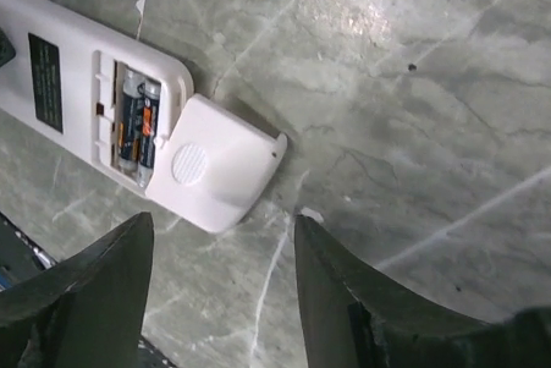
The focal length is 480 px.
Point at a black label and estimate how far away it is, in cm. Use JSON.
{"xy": [44, 54], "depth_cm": 17.7}
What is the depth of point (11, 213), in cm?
28.7
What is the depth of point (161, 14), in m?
0.162
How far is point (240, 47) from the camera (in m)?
0.150
